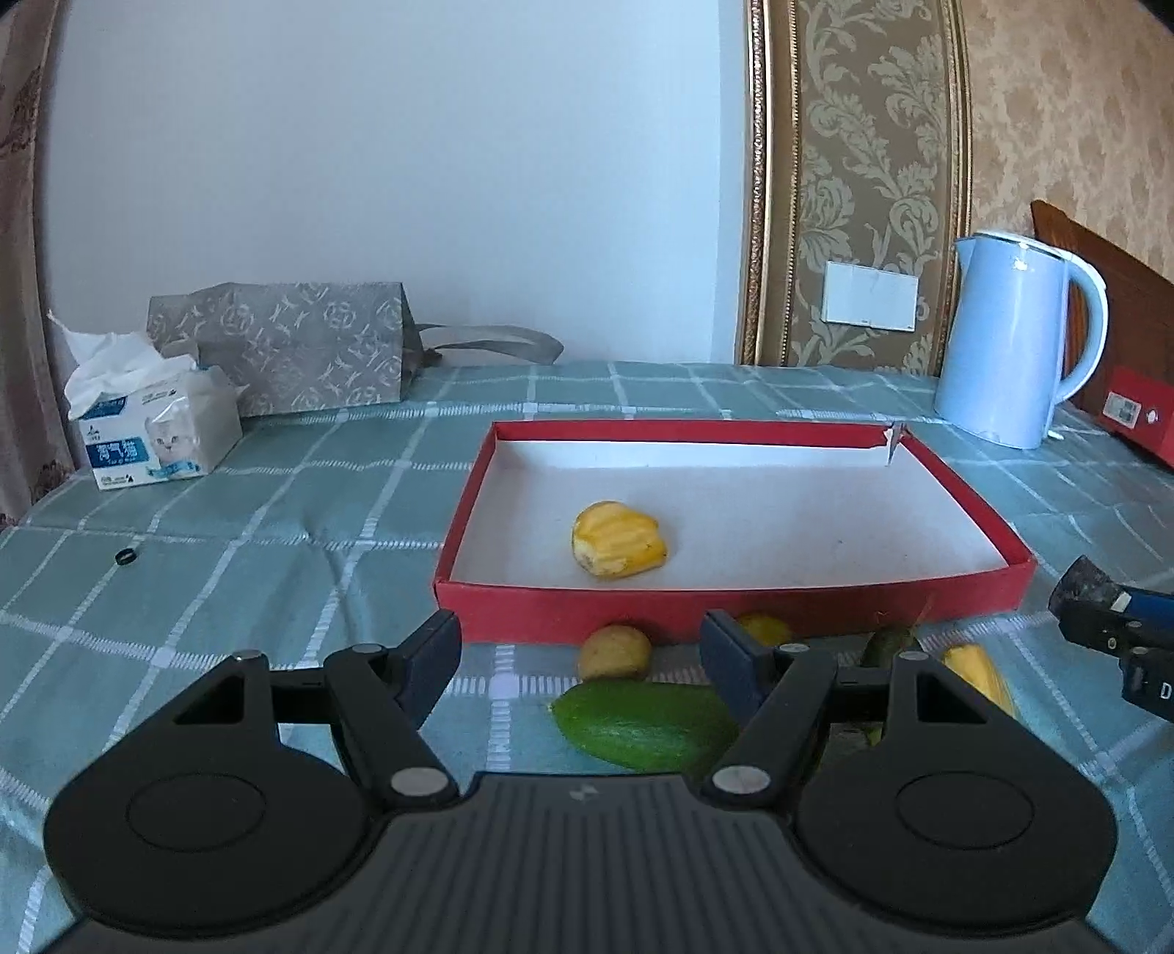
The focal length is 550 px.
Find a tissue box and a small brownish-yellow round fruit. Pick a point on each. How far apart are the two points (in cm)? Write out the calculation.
Tissue box: at (173, 428), depth ≈ 34.5 cm
Small brownish-yellow round fruit: at (617, 650), depth ≈ 20.3 cm
Gap in the image plane ≈ 35.3 cm
Depth gap = 34.5 - 20.3 = 14.2 cm
Total distance = sqrt(gap in the image plane^2 + depth gap^2) = sqrt(35.3^2 + 14.2^2) = 38.0 cm
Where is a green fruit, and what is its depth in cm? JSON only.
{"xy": [642, 726], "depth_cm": 16.8}
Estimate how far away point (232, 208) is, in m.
0.639
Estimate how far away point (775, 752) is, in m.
0.066
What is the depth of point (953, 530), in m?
0.303
